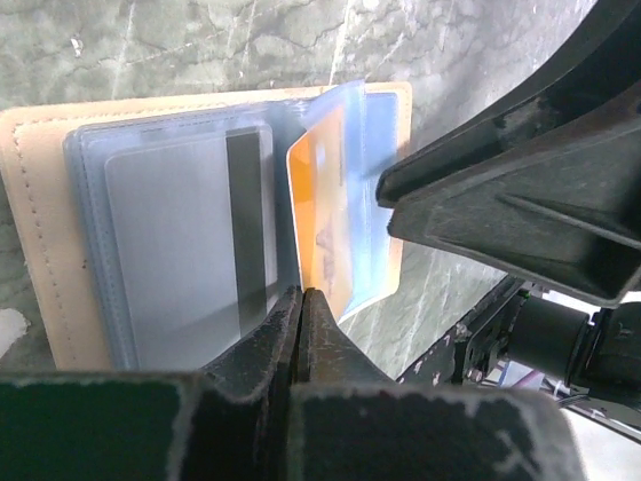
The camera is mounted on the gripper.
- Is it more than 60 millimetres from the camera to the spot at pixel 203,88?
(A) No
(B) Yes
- B
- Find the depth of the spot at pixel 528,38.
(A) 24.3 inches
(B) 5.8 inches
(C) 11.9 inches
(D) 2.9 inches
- C
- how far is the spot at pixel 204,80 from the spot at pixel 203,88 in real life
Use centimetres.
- 0.2 centimetres
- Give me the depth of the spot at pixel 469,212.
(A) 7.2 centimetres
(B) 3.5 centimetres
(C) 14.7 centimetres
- C
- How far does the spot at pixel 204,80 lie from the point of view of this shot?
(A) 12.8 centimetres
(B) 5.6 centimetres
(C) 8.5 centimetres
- A
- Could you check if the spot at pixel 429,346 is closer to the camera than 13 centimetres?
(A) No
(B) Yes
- A
